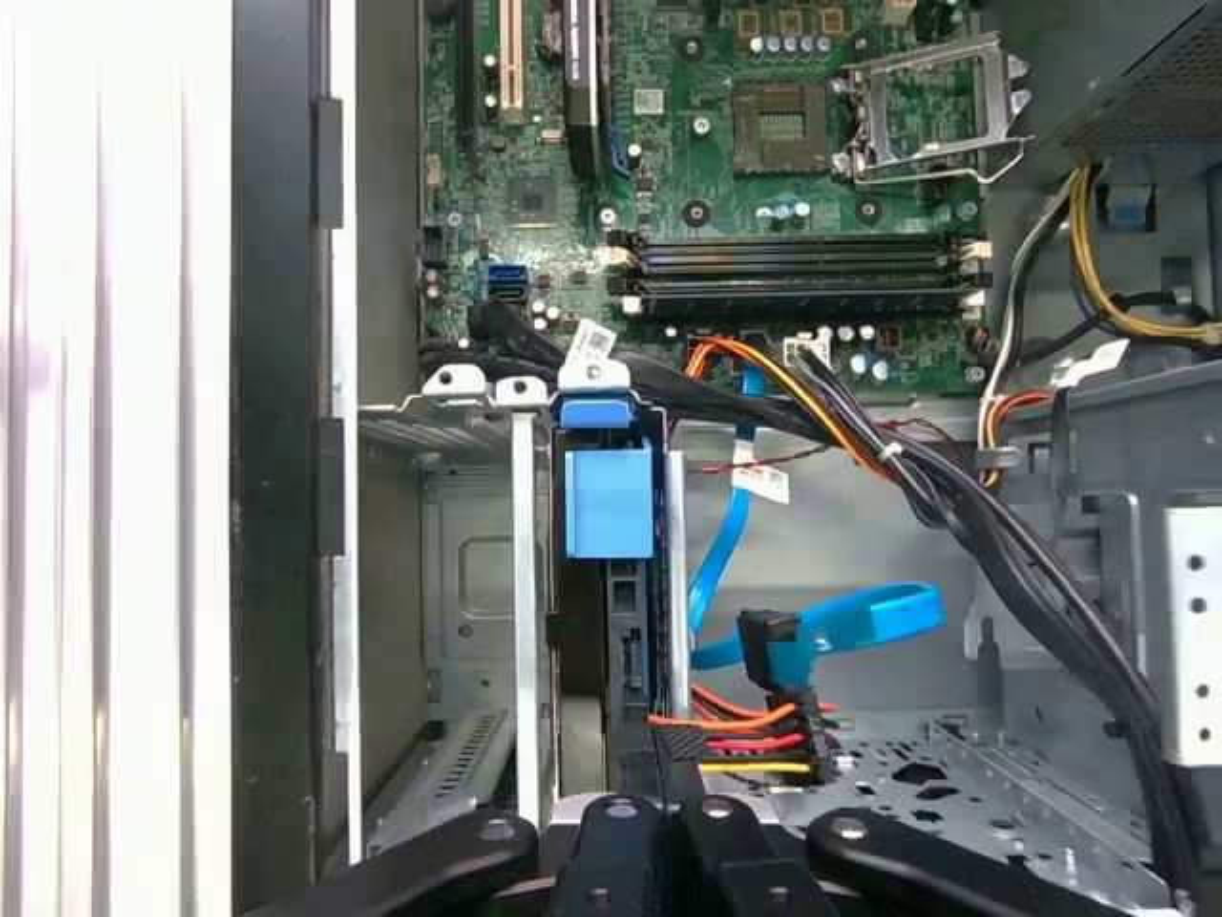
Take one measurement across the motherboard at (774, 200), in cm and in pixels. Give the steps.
Real size ≈ 24.3 cm
Opposite edges: (422, 200), (980, 200)
Size in pixels = 980 - 422 = 558 px
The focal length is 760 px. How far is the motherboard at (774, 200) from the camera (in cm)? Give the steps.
Distance = focal length * real size / size in pixels = 760 * 24.3 / 558 = 33.1 cm
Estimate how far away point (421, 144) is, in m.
0.331
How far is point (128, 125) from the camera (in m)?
0.354
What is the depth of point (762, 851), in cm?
10.0
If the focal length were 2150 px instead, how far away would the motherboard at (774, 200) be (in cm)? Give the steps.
Distance = focal length * real size / size in pixels = 2150 * 24.3 / 558 = 93.6 cm
